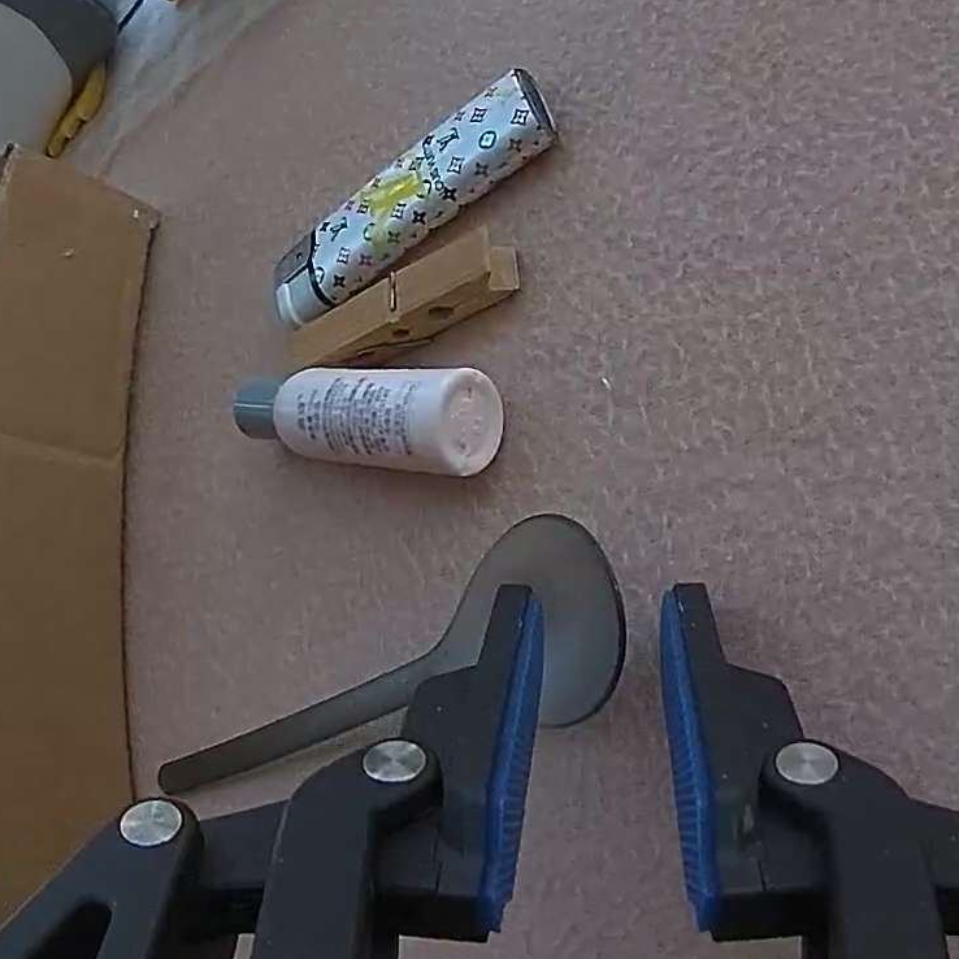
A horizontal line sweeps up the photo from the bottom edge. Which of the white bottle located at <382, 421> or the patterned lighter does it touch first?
The white bottle
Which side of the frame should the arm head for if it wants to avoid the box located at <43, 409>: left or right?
Right
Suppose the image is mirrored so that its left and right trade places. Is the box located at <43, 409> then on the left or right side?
Right
